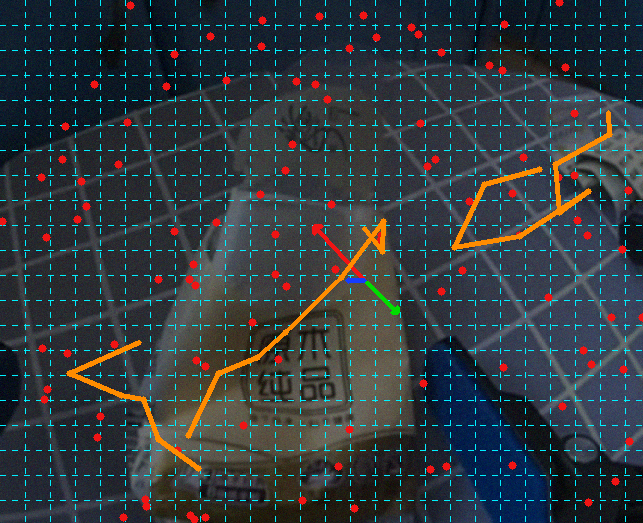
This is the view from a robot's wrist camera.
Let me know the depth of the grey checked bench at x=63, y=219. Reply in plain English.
That's 14.7 centimeters.
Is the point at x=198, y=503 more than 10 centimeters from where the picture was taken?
no
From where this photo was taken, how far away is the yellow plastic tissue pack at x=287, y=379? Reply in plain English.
9.6 centimeters.
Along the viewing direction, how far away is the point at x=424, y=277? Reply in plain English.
It's roughly 14.4 centimeters from the lens.
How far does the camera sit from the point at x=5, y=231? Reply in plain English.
About 14.3 centimeters.
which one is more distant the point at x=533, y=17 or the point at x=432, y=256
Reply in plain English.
The more distant is the point at x=533, y=17.
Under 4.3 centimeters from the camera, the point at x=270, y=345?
no
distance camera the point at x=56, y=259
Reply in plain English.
14.0 centimeters.
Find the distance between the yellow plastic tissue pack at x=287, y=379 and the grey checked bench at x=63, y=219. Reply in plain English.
Best guess: 10.1 centimeters.
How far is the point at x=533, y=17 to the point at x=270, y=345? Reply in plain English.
I get 131.4 centimeters.
